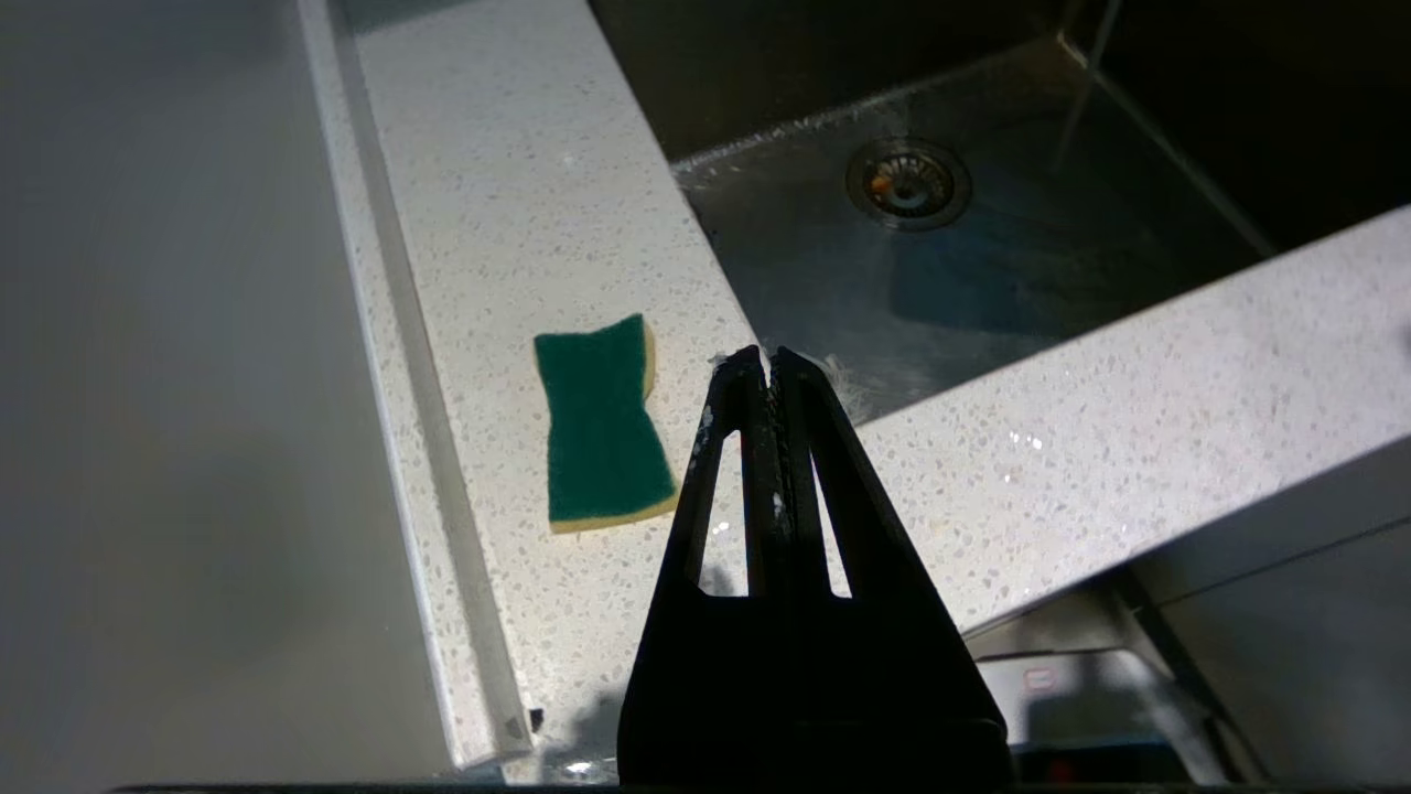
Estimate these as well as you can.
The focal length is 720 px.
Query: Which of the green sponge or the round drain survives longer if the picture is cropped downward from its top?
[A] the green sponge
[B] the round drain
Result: A
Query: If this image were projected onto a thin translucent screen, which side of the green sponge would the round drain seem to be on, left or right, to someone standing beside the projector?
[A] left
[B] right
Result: B
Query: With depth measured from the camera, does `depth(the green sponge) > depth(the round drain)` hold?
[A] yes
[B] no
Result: B
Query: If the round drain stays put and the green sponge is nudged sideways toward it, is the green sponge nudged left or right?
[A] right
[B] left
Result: A
